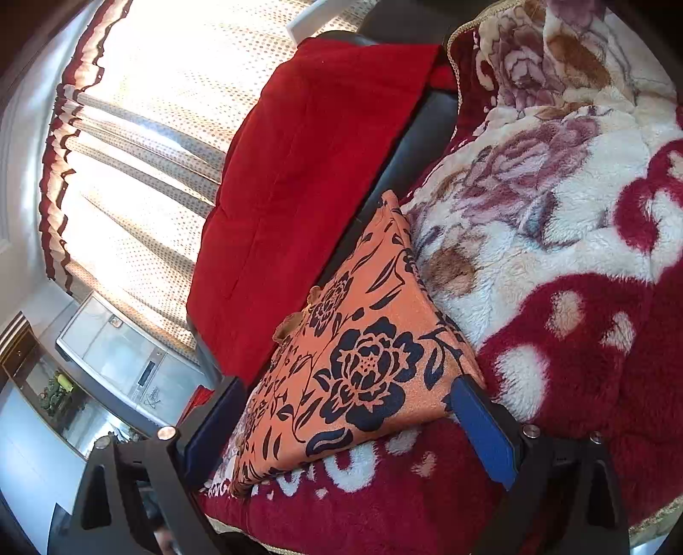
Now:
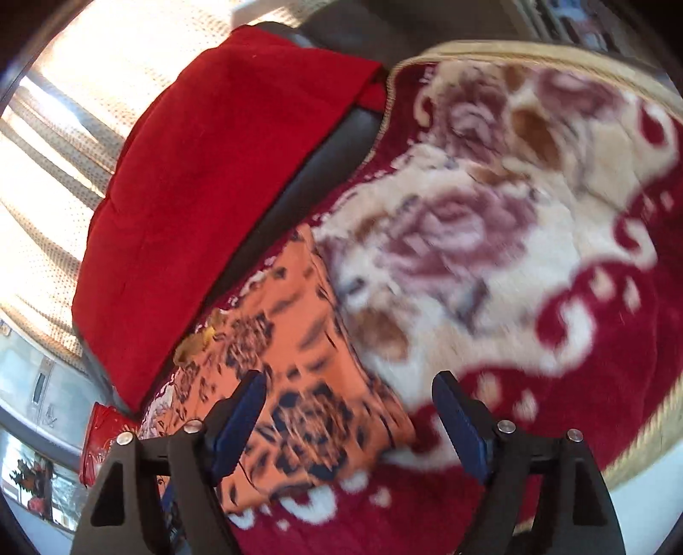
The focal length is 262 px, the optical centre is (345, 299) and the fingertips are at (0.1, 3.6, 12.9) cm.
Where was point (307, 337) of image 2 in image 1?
[378, 279]
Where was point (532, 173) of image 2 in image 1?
[591, 97]
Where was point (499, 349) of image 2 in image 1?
[577, 258]
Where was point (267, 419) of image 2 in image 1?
[326, 364]
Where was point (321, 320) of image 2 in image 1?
[393, 261]
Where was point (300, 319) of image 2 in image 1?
[374, 266]
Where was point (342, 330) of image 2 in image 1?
[413, 267]
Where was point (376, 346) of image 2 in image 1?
[447, 284]
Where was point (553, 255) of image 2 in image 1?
[621, 153]
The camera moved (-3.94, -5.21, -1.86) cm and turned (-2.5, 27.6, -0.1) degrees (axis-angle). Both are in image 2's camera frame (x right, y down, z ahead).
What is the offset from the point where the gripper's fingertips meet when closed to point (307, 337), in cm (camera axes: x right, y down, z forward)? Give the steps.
Match in image 1: (378, 279)
Lens distortion: small
With the camera's turn undone = (378, 279) rotated by (2.5, -27.6, 0.1) degrees = (247, 266)
Disparity in y = 266 − 337 = -71 px
Pixels from centre = 266 − 299 = -33 px
Depth = (focal length × move down − pixels from centre × move ahead) ÷ disparity = (262 × (-5.21) − (-33) × (-1.86)) ÷ (-71) = (-1365.02 − 61.38) ÷ (-71) = -1426.4 ÷ (-71) = 20.1 cm
Right of the camera = (x − centre x) × depth ÷ focal length = (307 − 345) × 20.1 ÷ 262 = -2.9 cm
Down from the camera = (y − centre y) × depth ÷ focal length = (337 − 299) × 20.1 ÷ 262 = 2.9 cm
Offset = (right, down, depth) − fingertips = (-2.9, 2.9, 20.1) − (0.1, 3.6, 12.9) = (-3.0, -0.7, 7.2) cm
Is that point where the fingertips would close? no
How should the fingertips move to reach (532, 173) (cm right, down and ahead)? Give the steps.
Match in image 1: (591, 97)
Lens distortion: too large to triangulate
Depth by eye ≈ 18.3 cm
Right of the camera ≈ 18.2 cm
Down from the camera ≈ -12.1 cm
Offset = (right, down, depth) − fingertips = (18.2, -12.1, 18.3) − (0.1, 3.6, 12.9) = (18.1, -15.7, 5.4) cm
Is that point where the fingertips would close? no
